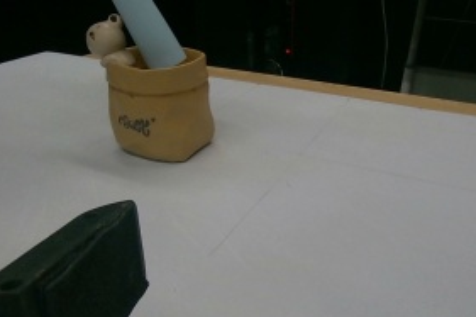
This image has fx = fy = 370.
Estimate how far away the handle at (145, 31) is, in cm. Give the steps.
Real size ≈ 2.8 cm
Opposite edges: (133, 39), (165, 21)
Size in pixels = √((165 − 133)² + (39 − 21)²) = 37 px
Depth = focal length × real size ÷ size in pixels = 370 × 2.8 ÷ 37 = 28.0 cm
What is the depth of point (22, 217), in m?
0.244
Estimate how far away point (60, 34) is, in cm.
120.6
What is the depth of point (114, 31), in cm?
26.2
